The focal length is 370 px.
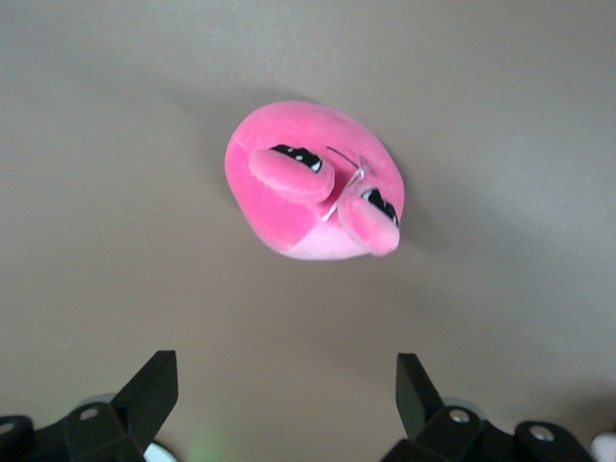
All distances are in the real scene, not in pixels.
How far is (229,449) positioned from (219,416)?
66 mm

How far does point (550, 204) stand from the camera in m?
0.433

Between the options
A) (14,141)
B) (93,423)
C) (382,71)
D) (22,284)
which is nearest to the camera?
(93,423)

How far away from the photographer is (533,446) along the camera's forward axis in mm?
92

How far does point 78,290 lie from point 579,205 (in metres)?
0.644

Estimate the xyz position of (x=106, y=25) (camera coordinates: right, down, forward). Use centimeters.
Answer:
(-21.9, -22.4, 39.6)

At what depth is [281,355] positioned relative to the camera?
1.688ft

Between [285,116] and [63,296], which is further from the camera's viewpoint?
[63,296]

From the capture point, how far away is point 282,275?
18.72 inches

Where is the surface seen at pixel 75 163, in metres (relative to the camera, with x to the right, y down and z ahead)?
(-0.285, -0.087, 0.447)

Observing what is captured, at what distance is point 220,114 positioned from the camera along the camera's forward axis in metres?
0.414

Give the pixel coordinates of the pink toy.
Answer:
[313,183]

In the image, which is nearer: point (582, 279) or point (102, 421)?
point (102, 421)

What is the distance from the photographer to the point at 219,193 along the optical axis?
44.4 cm

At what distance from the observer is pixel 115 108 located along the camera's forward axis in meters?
0.422

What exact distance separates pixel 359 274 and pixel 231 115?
244mm

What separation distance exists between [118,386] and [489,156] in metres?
0.596

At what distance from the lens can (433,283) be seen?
0.473 meters
